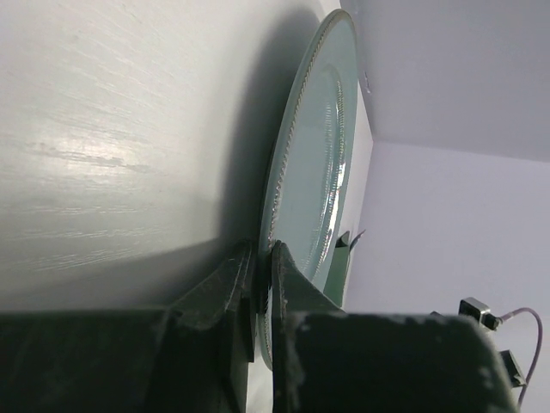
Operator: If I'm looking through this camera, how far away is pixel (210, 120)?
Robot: 11.8 centimetres
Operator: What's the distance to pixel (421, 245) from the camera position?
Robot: 100.9 centimetres
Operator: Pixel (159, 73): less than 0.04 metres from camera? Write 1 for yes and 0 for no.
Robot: 0
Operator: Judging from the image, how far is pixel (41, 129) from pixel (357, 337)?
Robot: 6.7 centimetres
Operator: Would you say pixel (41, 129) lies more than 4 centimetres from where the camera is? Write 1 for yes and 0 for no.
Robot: 1
